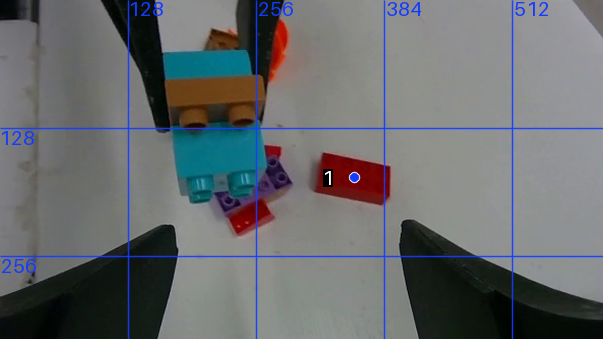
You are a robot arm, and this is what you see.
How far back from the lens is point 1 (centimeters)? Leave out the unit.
34.8
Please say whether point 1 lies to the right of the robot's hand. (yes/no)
Yes.
